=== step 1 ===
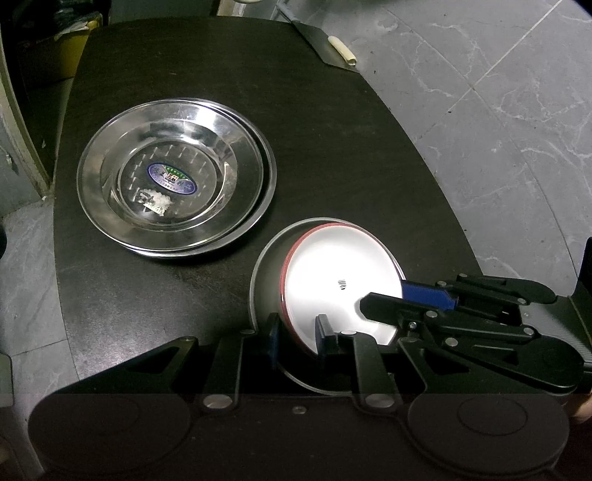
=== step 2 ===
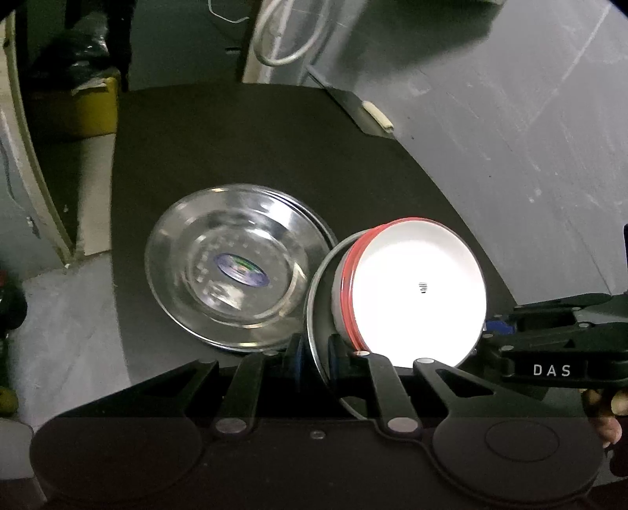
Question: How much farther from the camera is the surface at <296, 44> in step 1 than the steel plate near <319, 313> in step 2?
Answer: 24.5 centimeters

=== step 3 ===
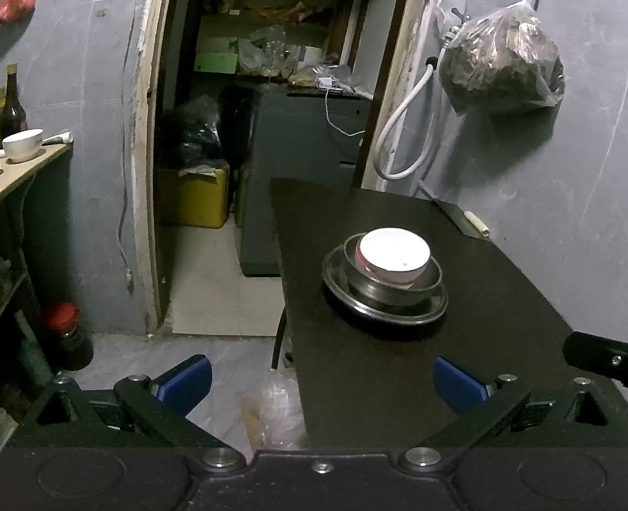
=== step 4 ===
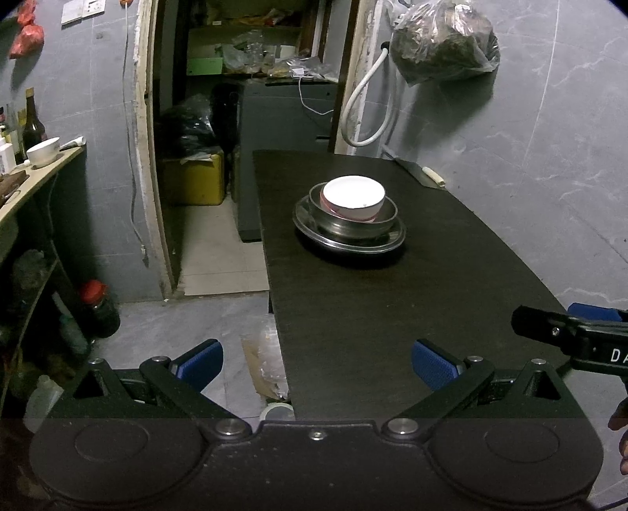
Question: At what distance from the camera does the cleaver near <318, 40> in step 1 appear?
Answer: 43.1 centimeters

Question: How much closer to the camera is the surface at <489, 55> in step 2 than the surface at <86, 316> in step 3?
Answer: 82.4 centimeters

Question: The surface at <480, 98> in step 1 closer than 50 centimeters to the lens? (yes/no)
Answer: yes

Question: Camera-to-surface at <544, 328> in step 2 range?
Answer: 15.9 centimeters

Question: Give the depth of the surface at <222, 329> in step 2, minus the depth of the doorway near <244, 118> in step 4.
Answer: -97.2 centimeters

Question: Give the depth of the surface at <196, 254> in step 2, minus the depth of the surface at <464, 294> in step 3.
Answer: -25.4 centimeters

